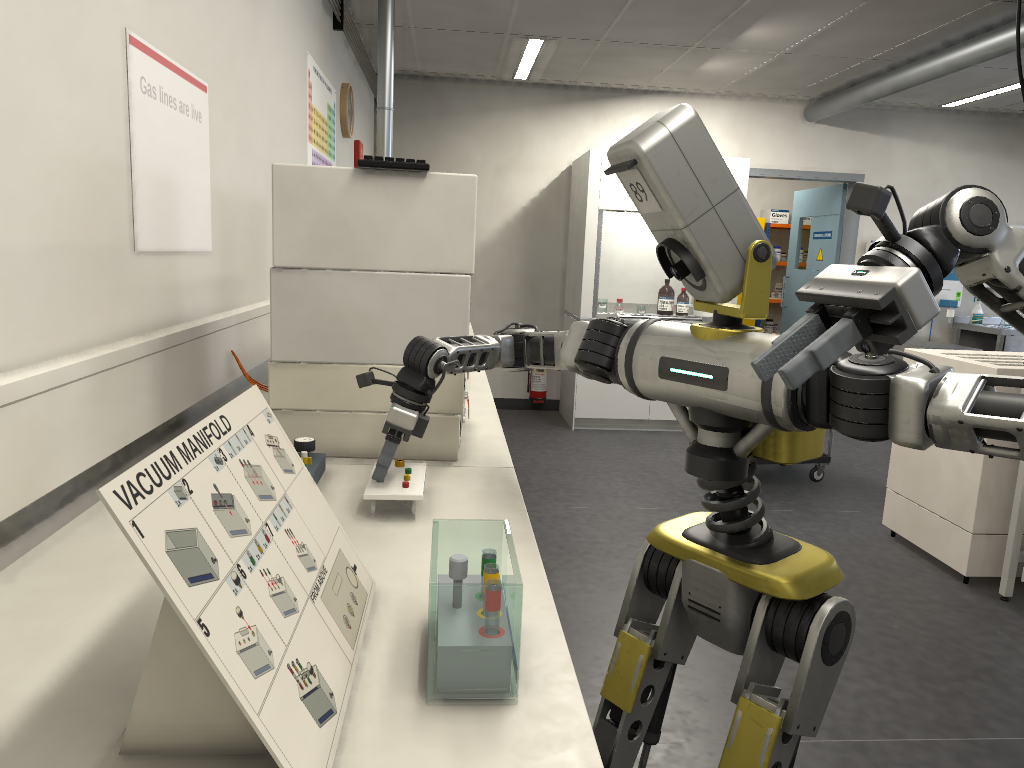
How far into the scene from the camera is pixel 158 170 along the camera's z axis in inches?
64.13

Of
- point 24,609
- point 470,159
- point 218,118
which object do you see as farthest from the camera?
point 470,159

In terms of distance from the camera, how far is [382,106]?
3.708m

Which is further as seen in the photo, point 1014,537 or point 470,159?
point 470,159

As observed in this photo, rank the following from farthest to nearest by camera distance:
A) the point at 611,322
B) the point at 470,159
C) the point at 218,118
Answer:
1. the point at 470,159
2. the point at 218,118
3. the point at 611,322

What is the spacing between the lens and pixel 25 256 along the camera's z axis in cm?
113.3

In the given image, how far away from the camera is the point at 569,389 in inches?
240.16

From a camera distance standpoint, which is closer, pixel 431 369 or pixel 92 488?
pixel 431 369

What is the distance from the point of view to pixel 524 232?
6.350 m

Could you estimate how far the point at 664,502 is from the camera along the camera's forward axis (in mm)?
4262

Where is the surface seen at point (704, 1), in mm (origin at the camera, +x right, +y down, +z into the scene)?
(1026, -2039, 4060)

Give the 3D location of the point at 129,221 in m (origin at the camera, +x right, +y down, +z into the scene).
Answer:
(-0.752, -0.319, 1.497)

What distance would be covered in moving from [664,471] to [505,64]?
3.157 metres

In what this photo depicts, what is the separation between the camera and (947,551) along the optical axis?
3399 mm

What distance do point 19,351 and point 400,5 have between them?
151.98 inches

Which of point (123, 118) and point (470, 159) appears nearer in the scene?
point (123, 118)

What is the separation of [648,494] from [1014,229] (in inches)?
150.91

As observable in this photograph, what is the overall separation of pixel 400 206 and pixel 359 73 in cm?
403.5

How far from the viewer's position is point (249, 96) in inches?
92.60

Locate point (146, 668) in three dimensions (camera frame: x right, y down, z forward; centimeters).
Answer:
(-30.6, 23.8, 63.7)

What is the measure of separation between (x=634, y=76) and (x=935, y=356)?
334.2cm

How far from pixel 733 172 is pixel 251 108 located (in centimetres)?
411.1

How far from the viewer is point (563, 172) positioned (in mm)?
6291
